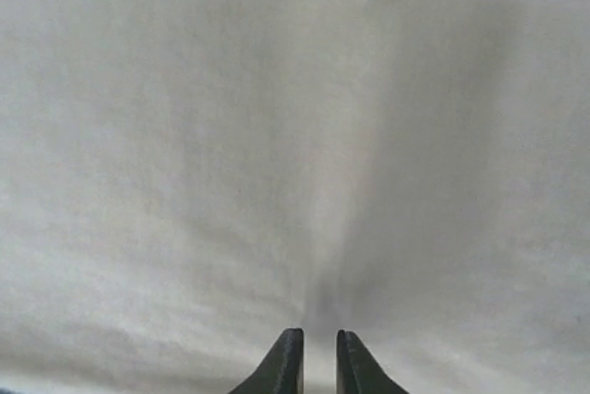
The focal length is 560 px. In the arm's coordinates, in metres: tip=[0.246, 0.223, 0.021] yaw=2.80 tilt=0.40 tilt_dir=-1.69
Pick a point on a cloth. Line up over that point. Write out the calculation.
Cloth: pixel (479, 147)
Where the gripper would land: (321, 328)
Offset right in the picture ≈ 0.037 m
Offset up in the picture ≈ 0.050 m
Picture right, in the arm's axes = (cos(yaw), sin(yaw)) = (cos(2.80), sin(2.80)) = (-0.942, 0.335)
Picture up, in the arm's axes = (-sin(yaw), cos(yaw)) = (-0.335, -0.942)
Move = offset right × picture right + offset up × picture up = 0.037 × (-0.942, 0.335) + 0.050 × (-0.335, -0.942) = (-0.052, -0.035) m
New position = tip + move = (0.246, 0.223) + (-0.052, -0.035) = (0.194, 0.188) m
Distance to move = √((-0.052)² + (-0.035)²) = 0.063 m
Lined up before moving (within 0.02 m)? 0.063 ≥ 0.02, so no
